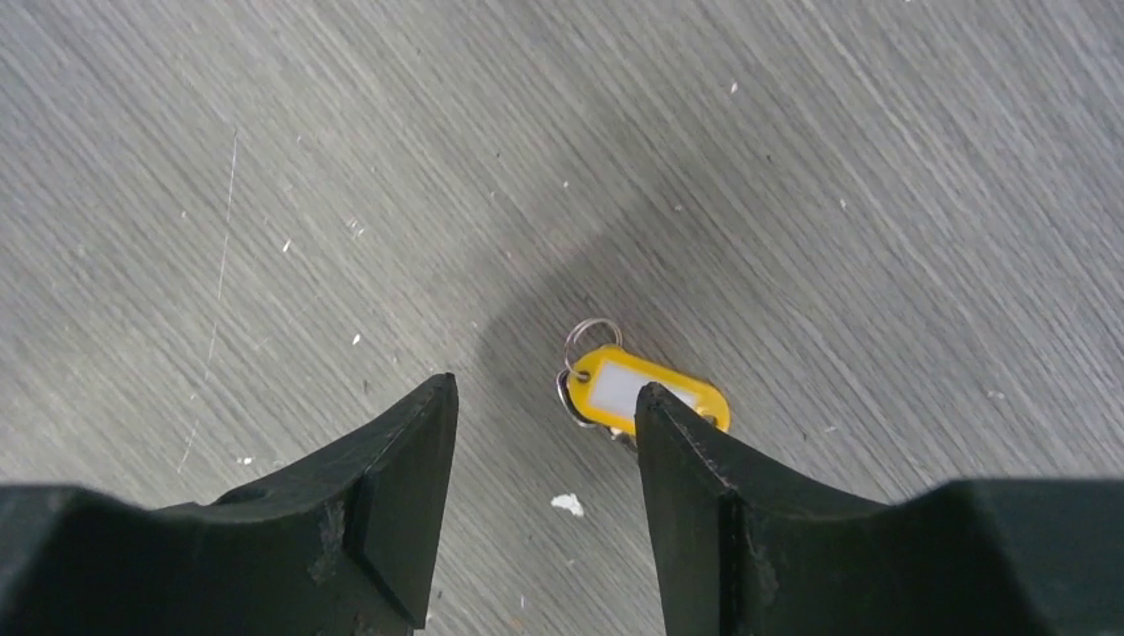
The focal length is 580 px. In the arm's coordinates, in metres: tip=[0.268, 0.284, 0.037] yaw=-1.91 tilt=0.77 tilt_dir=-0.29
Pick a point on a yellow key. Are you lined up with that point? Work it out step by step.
Yellow key: at (614, 386)
Where the gripper would land if lowered vertically: (548, 376)
Error right in the image: about 0.019 m
Error up in the image: about -0.002 m
Image right, in the arm's axes = (cos(yaw), sin(yaw)) = (cos(-1.91), sin(-1.91)) = (-0.333, -0.943)
Image up, in the arm's axes = (-sin(yaw), cos(yaw)) = (0.943, -0.333)
Move = error right * image right + error up * image up = 0.019 * (-0.333, -0.943) + (-0.002) * (0.943, -0.333) = (-0.008, -0.017) m
Target = tip + move = (0.268, 0.284) + (-0.008, -0.017) = (0.260, 0.267) m
Distance to move = sqrt((-0.008)^2 + (-0.017)^2) = 0.019 m
Lined up (within 0.02 m)? 0.019 < 0.02, so yes
